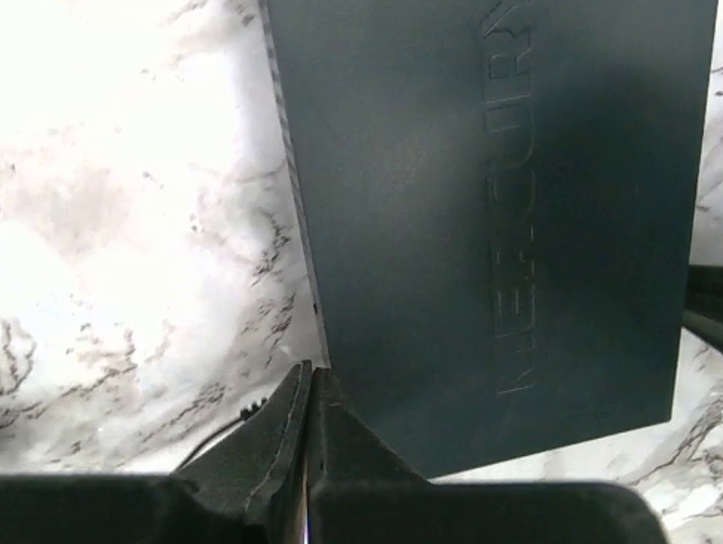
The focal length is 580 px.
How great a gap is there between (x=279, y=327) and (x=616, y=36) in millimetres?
111

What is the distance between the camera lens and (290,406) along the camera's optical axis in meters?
0.110

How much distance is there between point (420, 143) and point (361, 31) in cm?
2.6

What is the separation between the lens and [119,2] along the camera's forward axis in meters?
0.134

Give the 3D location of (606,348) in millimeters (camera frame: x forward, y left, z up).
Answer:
(160, -67, -21)

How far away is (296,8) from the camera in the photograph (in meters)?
0.119

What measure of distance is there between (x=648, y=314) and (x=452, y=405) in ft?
0.192

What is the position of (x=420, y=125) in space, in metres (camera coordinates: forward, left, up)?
(0.130, -0.013, 0.032)

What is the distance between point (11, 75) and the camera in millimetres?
134

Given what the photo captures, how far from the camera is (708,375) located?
0.675ft

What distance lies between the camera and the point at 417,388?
15.3 cm

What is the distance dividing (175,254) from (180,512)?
12.6 cm

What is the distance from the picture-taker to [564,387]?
162 mm

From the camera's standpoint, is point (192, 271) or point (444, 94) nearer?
point (444, 94)

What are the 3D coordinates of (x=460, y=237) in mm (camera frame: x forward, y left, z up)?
(140, -24, 8)

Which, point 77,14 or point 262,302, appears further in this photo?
point 262,302

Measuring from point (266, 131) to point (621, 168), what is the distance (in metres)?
0.087

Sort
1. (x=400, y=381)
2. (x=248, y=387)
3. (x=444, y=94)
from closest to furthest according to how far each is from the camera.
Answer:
(x=444, y=94) < (x=400, y=381) < (x=248, y=387)

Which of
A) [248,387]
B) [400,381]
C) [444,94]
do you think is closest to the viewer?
[444,94]

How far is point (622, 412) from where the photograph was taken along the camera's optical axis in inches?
6.66

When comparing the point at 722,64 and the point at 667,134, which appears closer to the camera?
the point at 667,134

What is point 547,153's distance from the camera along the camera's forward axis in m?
0.138

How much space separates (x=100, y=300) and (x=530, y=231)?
0.376ft
